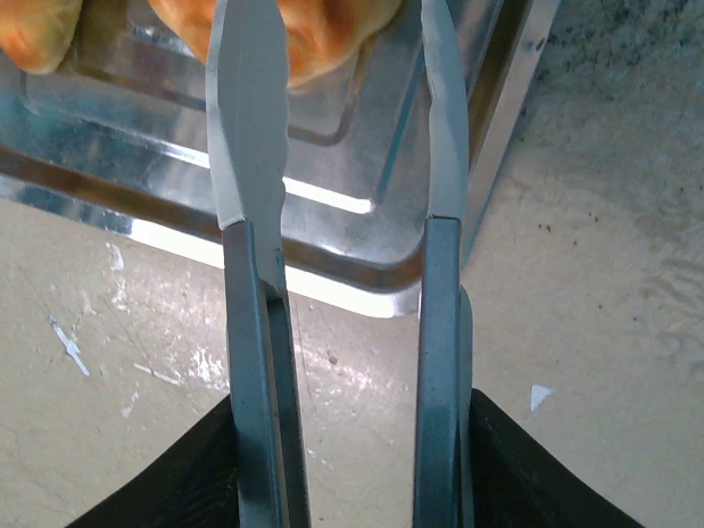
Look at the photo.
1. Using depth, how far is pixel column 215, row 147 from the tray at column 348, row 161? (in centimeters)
About 10.4 cm
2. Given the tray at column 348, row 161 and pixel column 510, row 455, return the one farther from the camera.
The tray at column 348, row 161
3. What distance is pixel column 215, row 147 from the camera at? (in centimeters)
About 9.4 cm
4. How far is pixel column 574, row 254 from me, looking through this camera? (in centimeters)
About 19.1 cm
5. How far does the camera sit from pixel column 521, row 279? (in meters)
About 0.196 m
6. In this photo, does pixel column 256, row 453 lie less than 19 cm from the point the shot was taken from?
Yes
